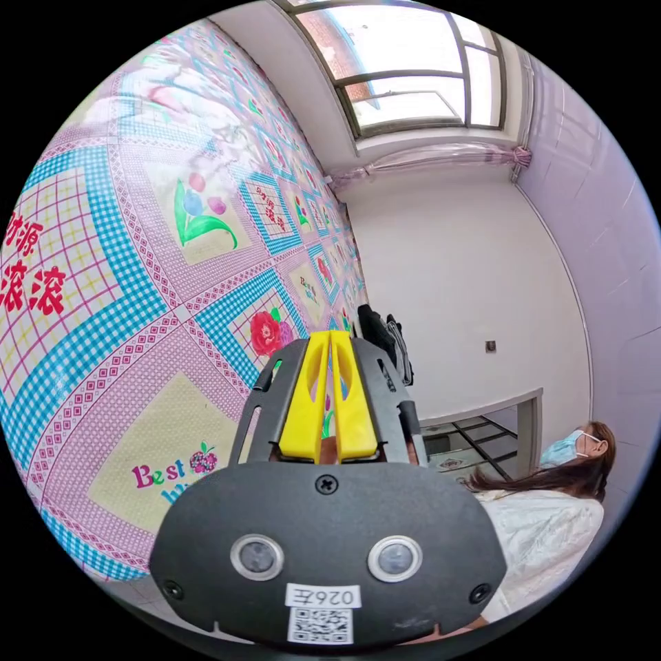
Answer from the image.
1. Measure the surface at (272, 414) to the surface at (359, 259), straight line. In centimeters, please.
155.2
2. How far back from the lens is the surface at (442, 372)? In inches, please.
46.9
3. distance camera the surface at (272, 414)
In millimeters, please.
72
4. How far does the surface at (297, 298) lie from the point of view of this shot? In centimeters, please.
44.0
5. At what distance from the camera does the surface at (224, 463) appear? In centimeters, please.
17.0
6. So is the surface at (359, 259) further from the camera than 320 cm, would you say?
no
